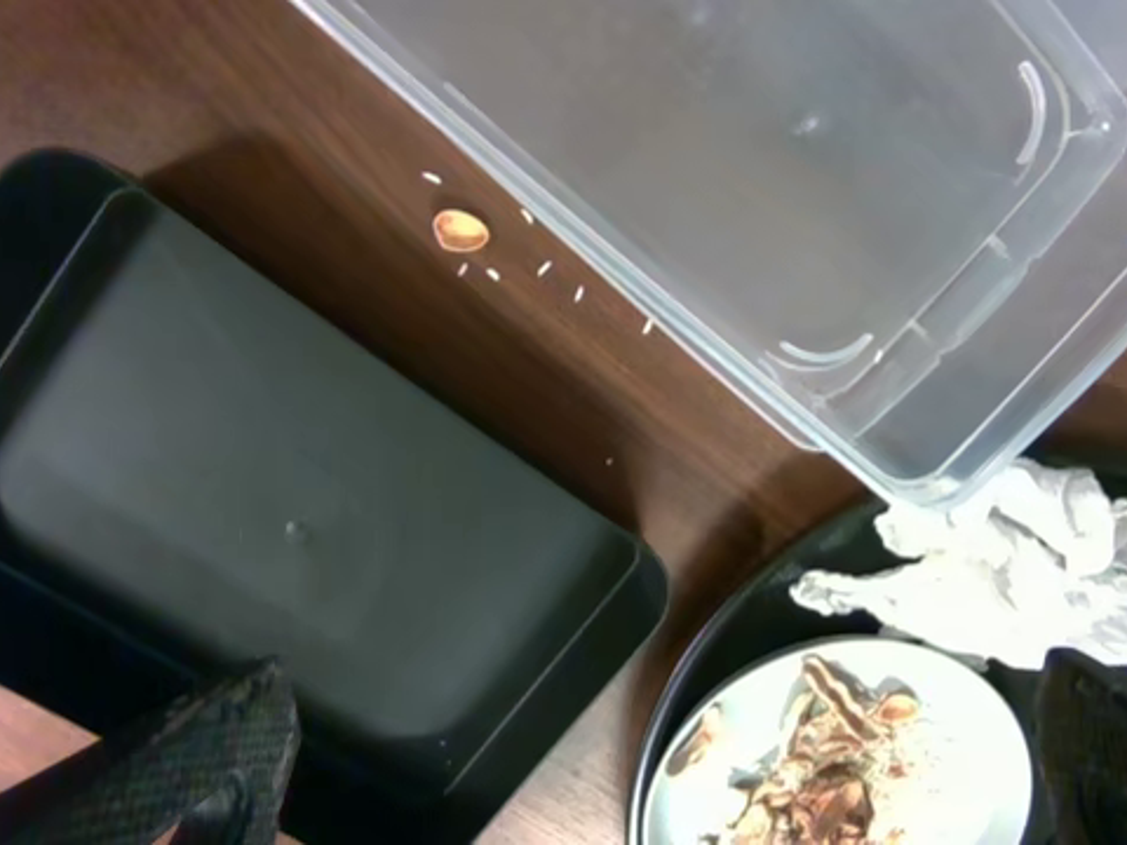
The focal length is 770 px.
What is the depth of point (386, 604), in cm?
33.1
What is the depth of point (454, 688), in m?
0.345
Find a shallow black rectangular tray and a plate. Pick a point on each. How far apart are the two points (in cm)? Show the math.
Shallow black rectangular tray: at (135, 433), depth ≈ 30.3 cm
Plate: at (968, 801), depth ≈ 36.9 cm
Offset in the image plane ≈ 40.2 cm
Depth offset = 36.9 - 30.3 = 6.6 cm
Distance = √(offset in the image plane² + depth offset²) = √(40.2² + 6.6²) = 40.7 cm
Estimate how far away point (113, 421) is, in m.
0.301
